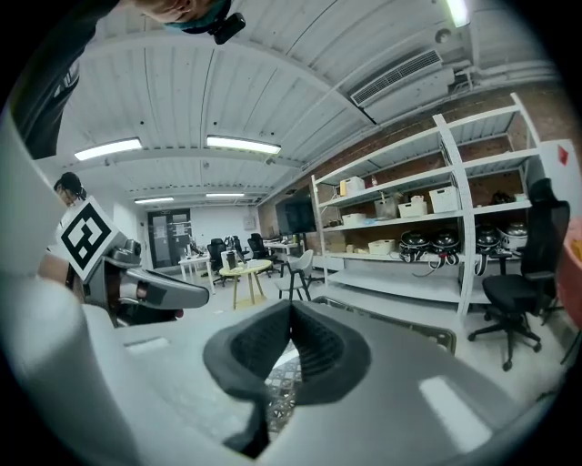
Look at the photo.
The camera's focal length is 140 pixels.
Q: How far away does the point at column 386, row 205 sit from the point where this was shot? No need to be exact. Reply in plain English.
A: The point at column 386, row 205 is at a depth of 1.4 m.
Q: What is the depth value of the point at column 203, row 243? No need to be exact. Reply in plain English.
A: The range from the camera to the point at column 203, row 243 is 4.8 m.
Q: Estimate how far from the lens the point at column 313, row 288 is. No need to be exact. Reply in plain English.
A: The camera sees the point at column 313, row 288 at a depth of 2.3 m.
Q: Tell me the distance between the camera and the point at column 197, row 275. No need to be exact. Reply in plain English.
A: From the viewpoint of this photo, the point at column 197, row 275 is 3.8 m away.
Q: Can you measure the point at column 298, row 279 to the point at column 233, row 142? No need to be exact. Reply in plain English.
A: distance from the point at column 298, row 279 to the point at column 233, row 142 is roughly 2.2 m
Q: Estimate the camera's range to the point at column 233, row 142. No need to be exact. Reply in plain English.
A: In camera coordinates, the point at column 233, row 142 has a depth of 1.7 m.
